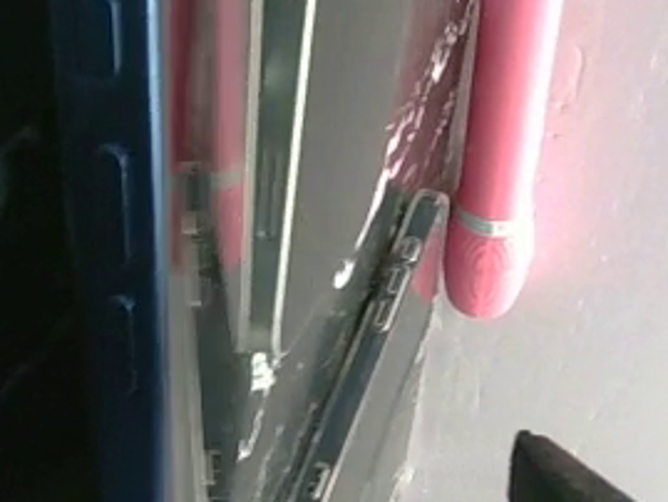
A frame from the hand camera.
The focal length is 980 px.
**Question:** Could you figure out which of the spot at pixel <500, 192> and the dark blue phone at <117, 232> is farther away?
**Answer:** the spot at pixel <500, 192>

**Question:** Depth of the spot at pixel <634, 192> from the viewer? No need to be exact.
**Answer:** ~19 inches

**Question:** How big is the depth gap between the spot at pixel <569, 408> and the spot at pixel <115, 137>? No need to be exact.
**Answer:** ~19 inches

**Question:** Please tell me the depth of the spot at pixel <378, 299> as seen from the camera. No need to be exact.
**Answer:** ~13 inches

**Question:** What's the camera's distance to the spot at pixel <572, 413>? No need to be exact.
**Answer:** ~22 inches

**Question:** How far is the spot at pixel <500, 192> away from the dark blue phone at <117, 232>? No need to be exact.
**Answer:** ~15 inches

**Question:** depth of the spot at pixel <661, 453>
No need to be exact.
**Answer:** ~22 inches

